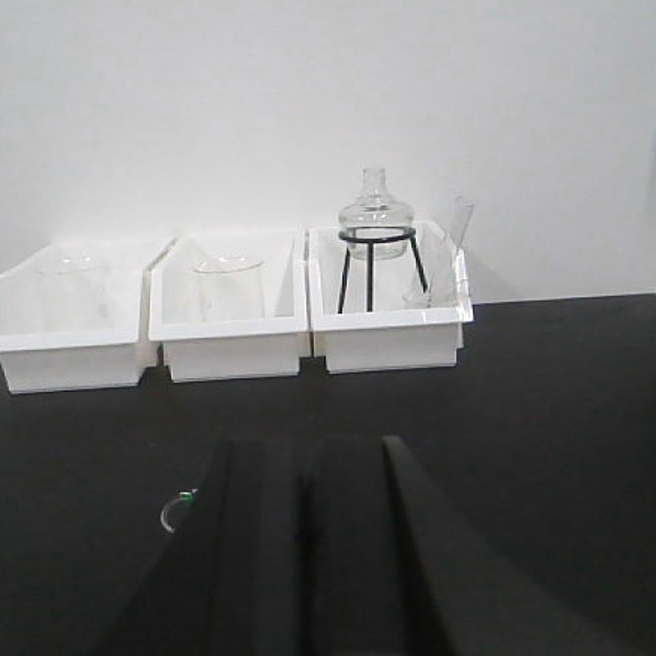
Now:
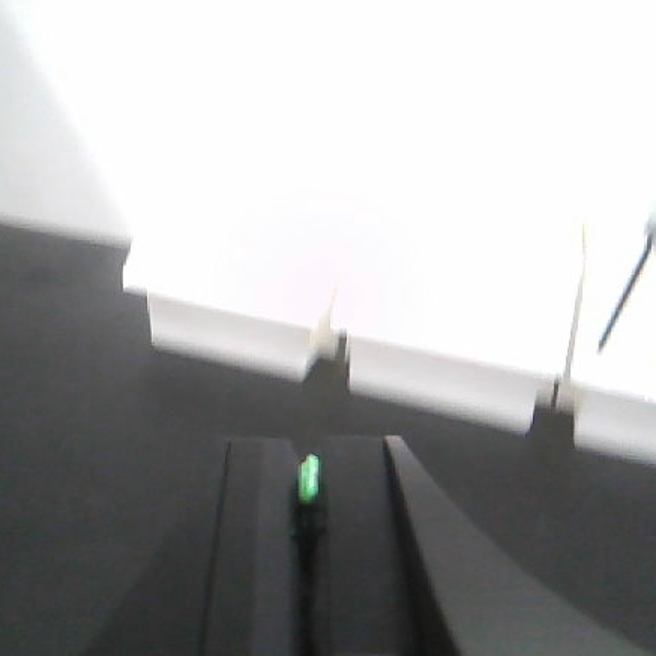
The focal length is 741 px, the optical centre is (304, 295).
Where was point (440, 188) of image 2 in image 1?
[207, 230]
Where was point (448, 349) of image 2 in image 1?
[232, 330]
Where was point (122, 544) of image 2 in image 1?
[36, 501]
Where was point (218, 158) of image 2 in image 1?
[25, 244]
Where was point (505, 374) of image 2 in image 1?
[273, 336]
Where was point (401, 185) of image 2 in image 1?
[178, 234]
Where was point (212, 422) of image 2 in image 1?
[76, 426]
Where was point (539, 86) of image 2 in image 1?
[256, 145]
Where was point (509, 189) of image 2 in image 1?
[255, 220]
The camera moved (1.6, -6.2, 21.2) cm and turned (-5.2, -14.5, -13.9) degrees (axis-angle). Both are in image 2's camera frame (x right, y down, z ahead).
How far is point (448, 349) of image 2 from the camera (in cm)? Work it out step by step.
In image 1: (232, 330)
Lens distortion: small
Corrected for the turn = (232, 330) rotated by (5.2, 14.5, 13.9) degrees = (421, 267)
Shift in y = 267 − 349 = -82 px
Pixels from centre = 267 − 295 = -28 px
Depth = (focal length × move down − pixels from centre × move ahead) ÷ shift = (741 × (-6.2) − (-28) × 21.2) ÷ (-82) = (-4594.2 − (-593.6)) ÷ (-82) = -4000.6 ÷ (-82) = 48.8 cm
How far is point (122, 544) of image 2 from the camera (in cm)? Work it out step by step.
In image 1: (36, 501)
Lens distortion: small
Corrected for the turn = (36, 501) rotated by (5.2, 14.5, 13.9) degrees = (205, 377)
Shift in y = 377 − 544 = -167 px
Pixels from centre = 377 − 295 = 82 px
Depth = (focal length × move down − pixels from centre × move ahead) ÷ shift = (741 × (-6.2) − 82 × 21.2) ÷ (-167) = (-4594.2 − 1738.4) ÷ (-167) = -6332.6 ÷ (-167) = 37.9 cm
